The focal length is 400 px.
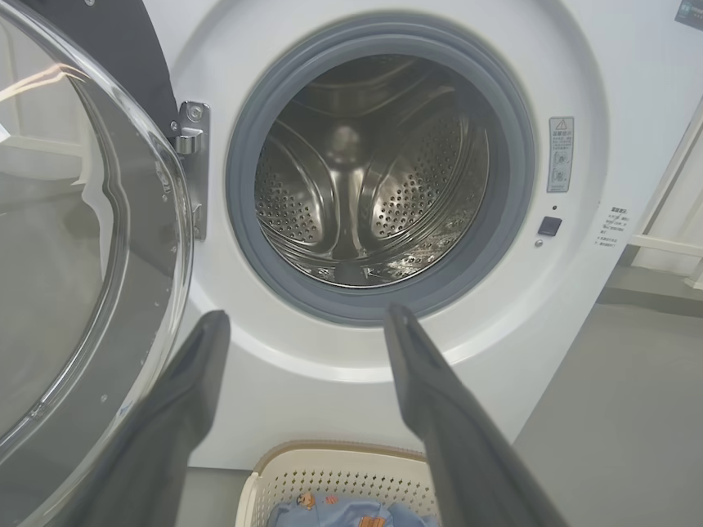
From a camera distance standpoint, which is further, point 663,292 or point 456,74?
point 663,292

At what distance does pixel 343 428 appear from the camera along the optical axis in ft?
1.816

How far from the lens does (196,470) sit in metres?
0.574

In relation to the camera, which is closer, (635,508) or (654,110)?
(654,110)

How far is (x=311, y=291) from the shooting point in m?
0.472

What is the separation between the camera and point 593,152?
0.417 meters

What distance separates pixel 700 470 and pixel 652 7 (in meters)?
0.852

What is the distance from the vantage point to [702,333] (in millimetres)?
1253

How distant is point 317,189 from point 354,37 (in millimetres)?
399

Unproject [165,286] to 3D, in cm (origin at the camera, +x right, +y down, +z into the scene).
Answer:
(-12.3, 1.5, 25.8)

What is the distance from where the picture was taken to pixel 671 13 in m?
0.349

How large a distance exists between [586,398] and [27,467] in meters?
0.990

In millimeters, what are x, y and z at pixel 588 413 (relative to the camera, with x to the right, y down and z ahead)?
(486, 309, 875)

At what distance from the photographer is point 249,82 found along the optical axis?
34.3 cm

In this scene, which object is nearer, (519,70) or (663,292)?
(519,70)

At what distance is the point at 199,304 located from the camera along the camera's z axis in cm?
42.9

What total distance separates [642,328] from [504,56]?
3.834 feet
